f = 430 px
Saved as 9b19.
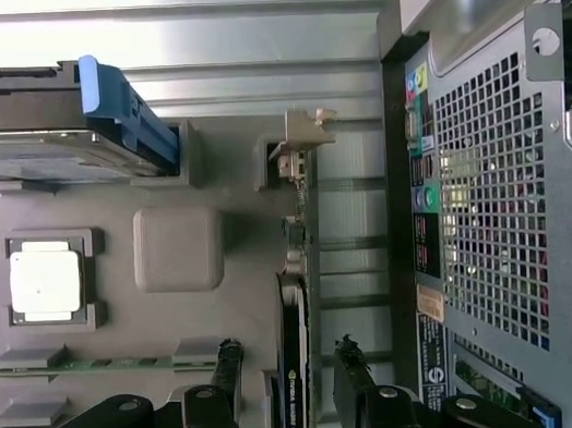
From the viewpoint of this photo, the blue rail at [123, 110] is fourteen centimetres away.
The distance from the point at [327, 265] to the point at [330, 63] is fourteen centimetres.
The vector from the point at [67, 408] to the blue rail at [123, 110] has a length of twenty-three centimetres.
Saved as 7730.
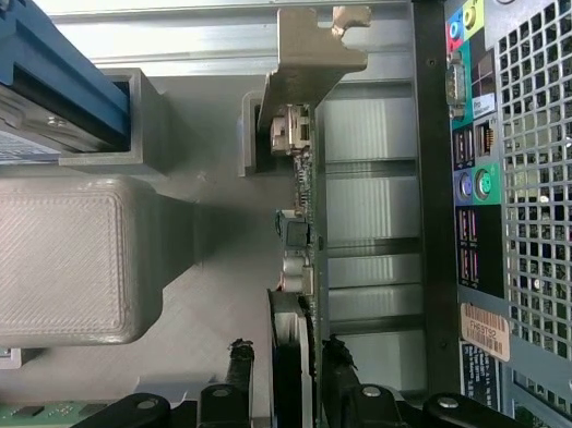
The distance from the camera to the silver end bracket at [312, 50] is nine centimetres.
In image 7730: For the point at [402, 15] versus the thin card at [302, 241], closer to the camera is the thin card at [302, 241].
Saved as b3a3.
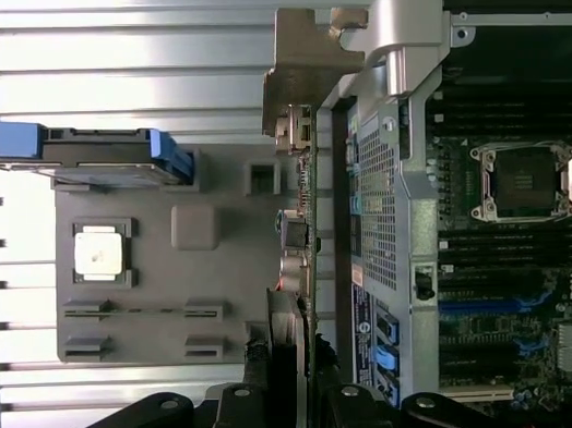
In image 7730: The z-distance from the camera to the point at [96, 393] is twenty centimetres.
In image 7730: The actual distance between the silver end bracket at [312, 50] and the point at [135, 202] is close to five centimetres.
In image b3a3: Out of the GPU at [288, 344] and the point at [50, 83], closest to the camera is the GPU at [288, 344].
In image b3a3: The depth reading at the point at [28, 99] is forty centimetres.
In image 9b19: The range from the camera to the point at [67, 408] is twenty-seven centimetres.
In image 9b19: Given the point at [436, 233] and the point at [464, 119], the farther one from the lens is the point at [436, 233].
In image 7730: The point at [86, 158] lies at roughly sixteen centimetres from the camera.
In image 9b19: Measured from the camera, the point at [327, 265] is twenty-nine centimetres away.
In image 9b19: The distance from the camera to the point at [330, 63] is twenty-nine centimetres.
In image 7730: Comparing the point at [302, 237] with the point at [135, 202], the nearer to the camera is the point at [135, 202].
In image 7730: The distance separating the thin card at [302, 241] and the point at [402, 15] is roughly fifteen centimetres.
